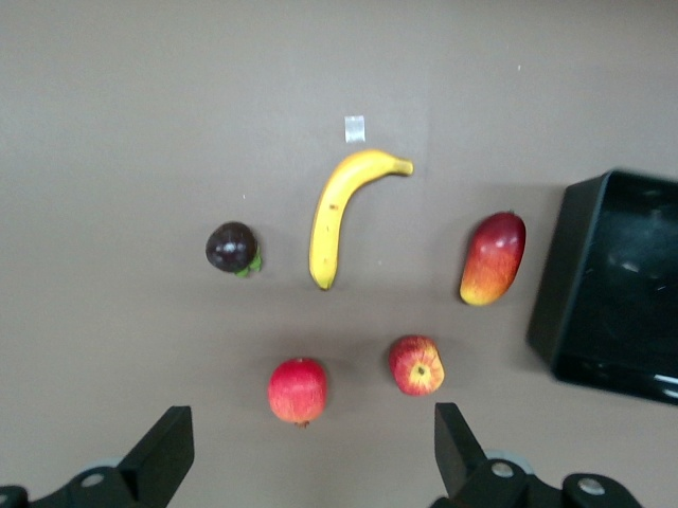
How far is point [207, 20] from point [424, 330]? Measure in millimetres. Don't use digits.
Four hundred seventy-five millimetres

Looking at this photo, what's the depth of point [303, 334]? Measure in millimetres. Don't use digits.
Five hundred fifty-one millimetres

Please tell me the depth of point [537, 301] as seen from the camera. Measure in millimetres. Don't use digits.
Five hundred forty-one millimetres

